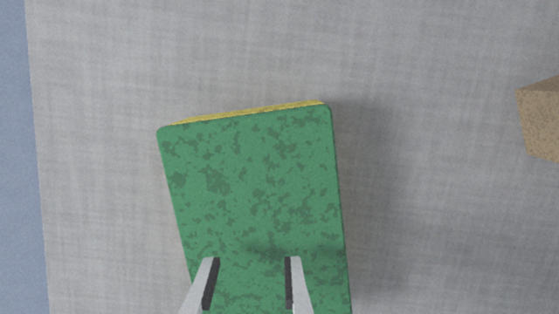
Now find how far the sponge at (260,204) is from the point at (293,54).
7.5 centimetres
Could you figure out which of the sponge at (260,204) and the point at (182,268) is farther away?
The point at (182,268)
i need the depth for the point at (100,40)
15.0 centimetres
If I drew a straight line from the point at (114,215) to the point at (137,237), how long would it be?
1.8 centimetres
Tell me how far into the scene the point at (114,215) sits, measured from the camera.
17.1 centimetres
From where this photo was taken, how far away is the point at (293,54)?
14.9 centimetres
